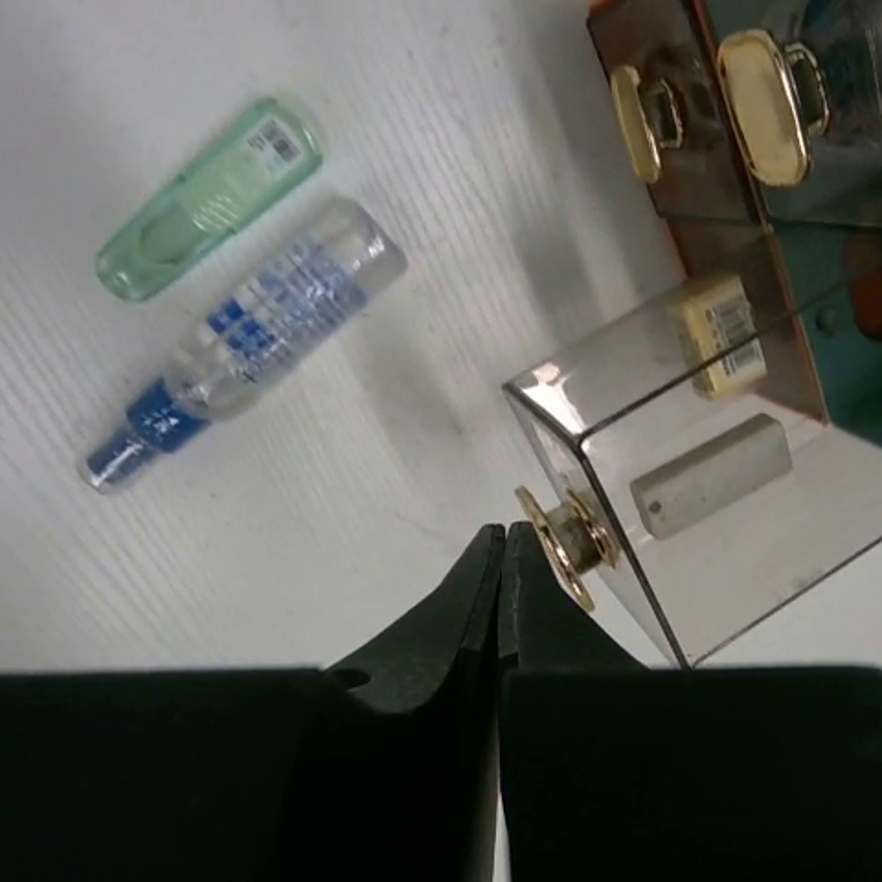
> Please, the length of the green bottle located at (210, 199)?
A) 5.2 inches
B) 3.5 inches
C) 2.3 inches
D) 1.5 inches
B
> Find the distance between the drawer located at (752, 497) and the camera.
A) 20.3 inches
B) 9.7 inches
B
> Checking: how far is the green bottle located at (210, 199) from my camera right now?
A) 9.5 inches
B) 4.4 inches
A
